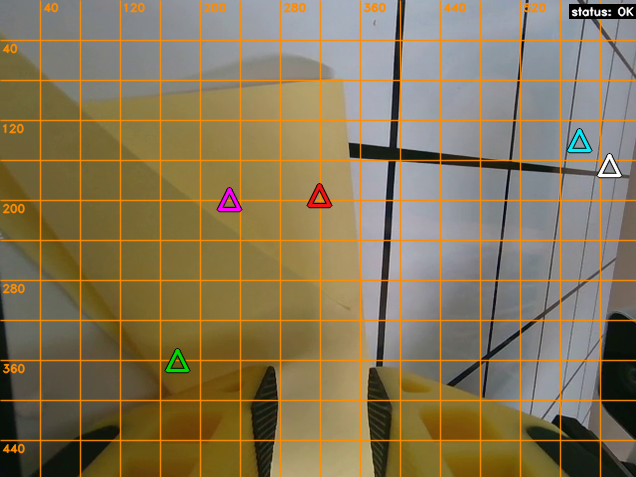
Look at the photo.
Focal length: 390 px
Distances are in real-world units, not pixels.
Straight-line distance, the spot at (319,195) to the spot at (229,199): 1 inch.
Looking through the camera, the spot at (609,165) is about 15 inches away.
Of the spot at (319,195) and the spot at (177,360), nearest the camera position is the spot at (177,360).
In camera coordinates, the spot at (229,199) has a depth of 3 inches.
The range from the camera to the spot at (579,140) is 11 inches.
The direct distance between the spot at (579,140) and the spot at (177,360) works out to 12 inches.
